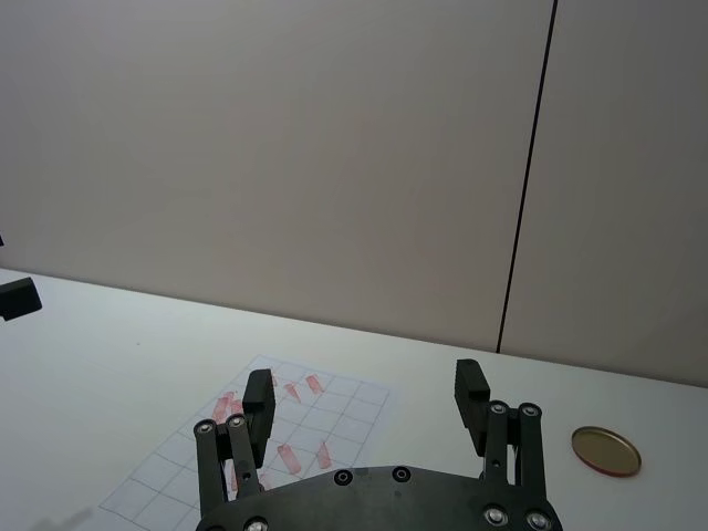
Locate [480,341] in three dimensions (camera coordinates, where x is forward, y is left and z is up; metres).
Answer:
(0.625, -0.183, -0.109)

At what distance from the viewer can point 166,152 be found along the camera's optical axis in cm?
65.4

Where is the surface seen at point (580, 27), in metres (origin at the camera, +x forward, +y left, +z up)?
(0.456, -0.240, 0.253)

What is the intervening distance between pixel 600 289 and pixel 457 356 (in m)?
0.20

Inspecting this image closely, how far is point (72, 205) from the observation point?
0.74 meters

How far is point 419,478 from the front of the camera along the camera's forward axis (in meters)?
0.11

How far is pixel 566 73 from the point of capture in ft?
1.56

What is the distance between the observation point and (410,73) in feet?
1.71

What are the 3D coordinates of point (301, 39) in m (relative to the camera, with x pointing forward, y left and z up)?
(0.540, 0.064, 0.283)

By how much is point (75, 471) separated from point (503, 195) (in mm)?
562

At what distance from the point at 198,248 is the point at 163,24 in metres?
0.32

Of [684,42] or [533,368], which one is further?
[533,368]

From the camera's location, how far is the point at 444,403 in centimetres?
52.4

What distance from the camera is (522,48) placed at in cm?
47.8

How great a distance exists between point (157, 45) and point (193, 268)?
0.33m

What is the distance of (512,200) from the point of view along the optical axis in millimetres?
542

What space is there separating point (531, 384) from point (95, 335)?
612mm

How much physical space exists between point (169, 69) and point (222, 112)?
9.5 centimetres

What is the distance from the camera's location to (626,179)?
49.7cm

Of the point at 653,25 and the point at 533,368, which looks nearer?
the point at 653,25

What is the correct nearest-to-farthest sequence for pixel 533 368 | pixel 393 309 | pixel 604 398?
pixel 604 398 → pixel 533 368 → pixel 393 309

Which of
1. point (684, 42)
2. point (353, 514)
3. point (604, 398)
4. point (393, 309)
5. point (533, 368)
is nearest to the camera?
point (353, 514)

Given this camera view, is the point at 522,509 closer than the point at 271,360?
Yes
